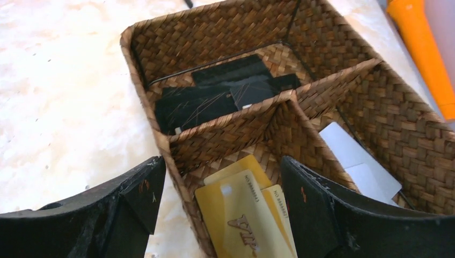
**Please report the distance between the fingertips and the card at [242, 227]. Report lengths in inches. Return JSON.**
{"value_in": 3.0}

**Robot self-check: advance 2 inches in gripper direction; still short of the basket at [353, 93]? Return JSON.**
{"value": true}

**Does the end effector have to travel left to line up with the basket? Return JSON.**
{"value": false}

